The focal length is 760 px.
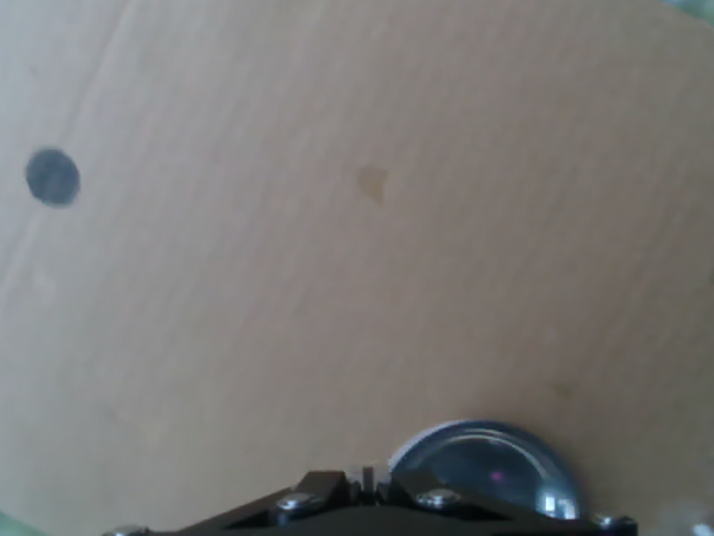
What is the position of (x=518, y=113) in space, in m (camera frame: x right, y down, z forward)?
(0.057, -0.054, 0.265)

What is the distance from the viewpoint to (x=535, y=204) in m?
0.267

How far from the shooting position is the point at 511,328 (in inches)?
10.62

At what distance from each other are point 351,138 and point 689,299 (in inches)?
5.25

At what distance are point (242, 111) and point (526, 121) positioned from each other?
99 millimetres

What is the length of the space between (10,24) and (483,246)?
0.588ft

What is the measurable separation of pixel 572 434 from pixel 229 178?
15.3 centimetres

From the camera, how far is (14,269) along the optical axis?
10.65 inches

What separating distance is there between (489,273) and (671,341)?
0.229 ft

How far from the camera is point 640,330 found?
26.9 centimetres

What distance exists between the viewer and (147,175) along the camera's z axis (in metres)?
0.268

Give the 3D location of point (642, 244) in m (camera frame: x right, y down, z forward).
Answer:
(0.102, -0.008, 0.267)

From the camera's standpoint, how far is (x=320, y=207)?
0.268 meters

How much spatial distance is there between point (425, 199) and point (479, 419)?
0.081 metres

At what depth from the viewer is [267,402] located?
272 mm

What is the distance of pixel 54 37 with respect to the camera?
26.5 cm

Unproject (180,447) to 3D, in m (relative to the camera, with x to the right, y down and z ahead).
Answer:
(-0.063, 0.064, 0.274)

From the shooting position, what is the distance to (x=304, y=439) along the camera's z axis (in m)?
0.273
